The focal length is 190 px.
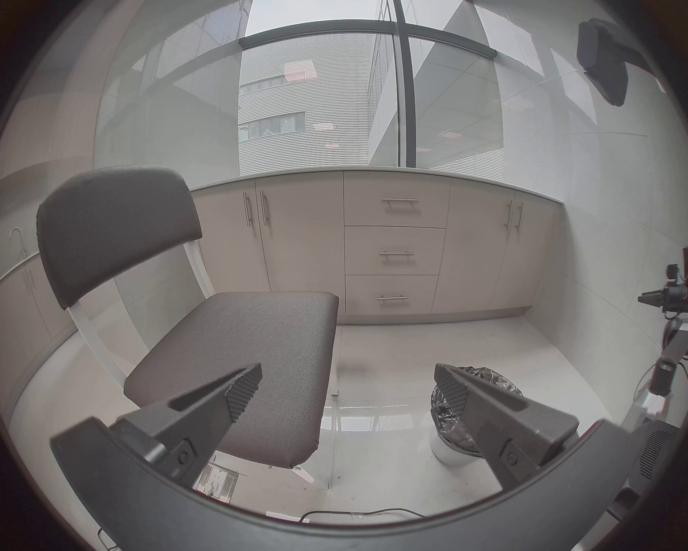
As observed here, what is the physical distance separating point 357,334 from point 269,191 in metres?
0.81

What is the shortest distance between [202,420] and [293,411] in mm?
185

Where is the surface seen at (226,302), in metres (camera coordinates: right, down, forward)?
(-0.302, 0.068, 0.424)

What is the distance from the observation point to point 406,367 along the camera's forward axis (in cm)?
74.4

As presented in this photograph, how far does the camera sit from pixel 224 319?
35.8 centimetres

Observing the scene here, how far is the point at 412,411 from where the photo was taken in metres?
0.55

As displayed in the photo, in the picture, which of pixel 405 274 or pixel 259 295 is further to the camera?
pixel 405 274

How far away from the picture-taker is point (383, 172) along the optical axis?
65.6 cm

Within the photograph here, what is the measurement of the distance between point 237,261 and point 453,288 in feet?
3.55

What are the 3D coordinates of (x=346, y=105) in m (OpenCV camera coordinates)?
(0.012, -1.119, 0.951)

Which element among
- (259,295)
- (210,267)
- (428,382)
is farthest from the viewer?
(210,267)

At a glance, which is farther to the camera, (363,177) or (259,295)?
(363,177)

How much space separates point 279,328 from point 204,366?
0.15 metres

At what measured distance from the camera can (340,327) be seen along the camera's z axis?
40.24 inches

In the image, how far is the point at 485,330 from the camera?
2.957 feet

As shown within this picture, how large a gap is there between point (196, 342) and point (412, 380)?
75.4cm

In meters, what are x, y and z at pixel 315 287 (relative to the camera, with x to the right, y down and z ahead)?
(-0.139, 0.057, 0.879)

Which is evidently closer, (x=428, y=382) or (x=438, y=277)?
(x=428, y=382)

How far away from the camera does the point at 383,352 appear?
0.84m

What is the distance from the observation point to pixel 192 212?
0.38m

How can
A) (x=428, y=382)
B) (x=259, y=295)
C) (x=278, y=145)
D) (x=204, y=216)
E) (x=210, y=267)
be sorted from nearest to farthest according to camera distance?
(x=259, y=295) → (x=428, y=382) → (x=204, y=216) → (x=210, y=267) → (x=278, y=145)

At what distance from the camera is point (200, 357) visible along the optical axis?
25.5cm

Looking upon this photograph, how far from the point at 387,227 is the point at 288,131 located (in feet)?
3.27
